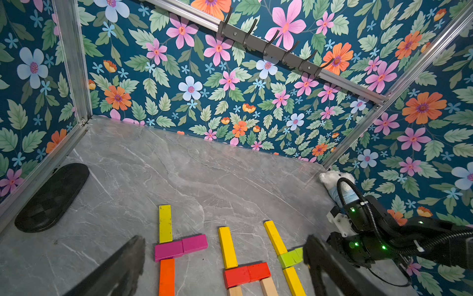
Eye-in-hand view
### How far across, left or right, is the yellow bar seen at [165, 209] from the jaws? Use m.
0.165 to the left

### To center the gripper's aim on the yellow block seen at [229, 254], which vertical direction in the camera picture?
down

### The yellow block seen at [229, 254]: still ahead of the fingertips after they advance 0.1 meters in the direction they face? True or false?
true

